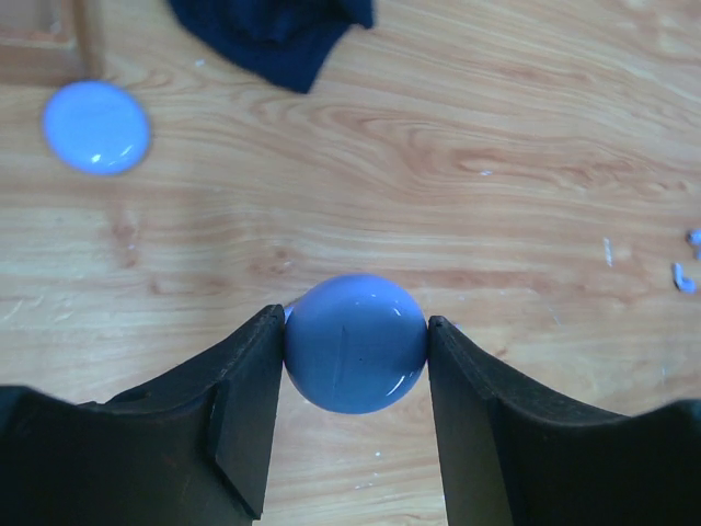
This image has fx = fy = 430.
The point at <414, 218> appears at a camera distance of 0.319 m.
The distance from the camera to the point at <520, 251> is 0.358 m.
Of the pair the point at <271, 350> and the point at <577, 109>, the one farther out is the point at <577, 109>.
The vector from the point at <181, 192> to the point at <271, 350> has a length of 0.169 m.
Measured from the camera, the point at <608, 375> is 0.399 m away.
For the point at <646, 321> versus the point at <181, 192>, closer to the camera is the point at <181, 192>.
